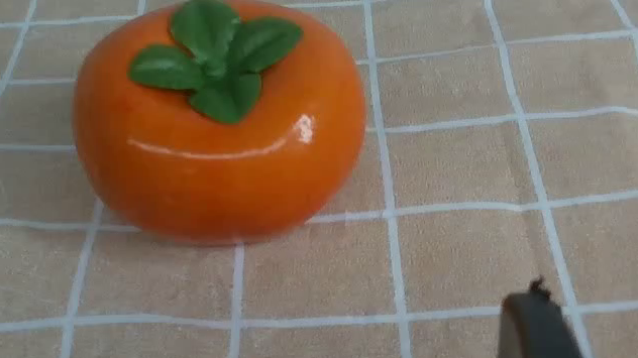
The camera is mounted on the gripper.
**Suppose the picture is rotated 270 degrees clockwise. Is the orange persimmon then in the top or bottom half?**
bottom

**Which way, left or right, should the robot turn its wrist to bring the orange persimmon to the middle of the picture?**
left

